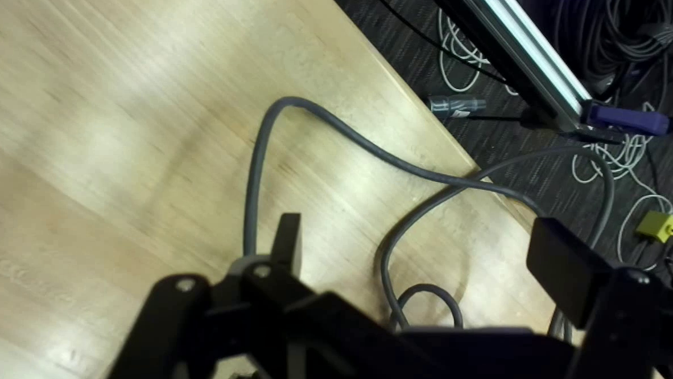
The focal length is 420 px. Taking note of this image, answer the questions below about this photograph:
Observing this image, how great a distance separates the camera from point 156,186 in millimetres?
238

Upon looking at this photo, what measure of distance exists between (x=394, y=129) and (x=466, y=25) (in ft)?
0.713

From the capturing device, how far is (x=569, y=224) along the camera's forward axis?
167.9cm

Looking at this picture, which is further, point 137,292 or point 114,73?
point 137,292

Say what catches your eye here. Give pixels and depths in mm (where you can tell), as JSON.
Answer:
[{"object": "looped grey cable", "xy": [460, 182]}, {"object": "table", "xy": [147, 67], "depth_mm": 227}]

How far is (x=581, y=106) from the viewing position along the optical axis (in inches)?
17.29

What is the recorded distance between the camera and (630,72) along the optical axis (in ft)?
1.597

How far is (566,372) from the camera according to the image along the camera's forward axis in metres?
0.075

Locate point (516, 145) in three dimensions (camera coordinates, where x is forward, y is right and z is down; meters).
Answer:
(1.549, 0.673, -0.166)

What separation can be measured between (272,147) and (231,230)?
0.184ft

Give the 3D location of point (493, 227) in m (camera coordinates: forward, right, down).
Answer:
(0.319, 0.120, 0.029)

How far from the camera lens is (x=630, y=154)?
1750 millimetres

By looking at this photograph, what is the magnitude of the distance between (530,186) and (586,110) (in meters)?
1.258

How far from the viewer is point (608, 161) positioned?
172.6cm

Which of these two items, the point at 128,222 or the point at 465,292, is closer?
the point at 128,222

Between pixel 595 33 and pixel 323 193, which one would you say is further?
pixel 595 33

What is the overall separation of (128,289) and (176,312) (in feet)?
0.557

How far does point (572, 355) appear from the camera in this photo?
0.274ft
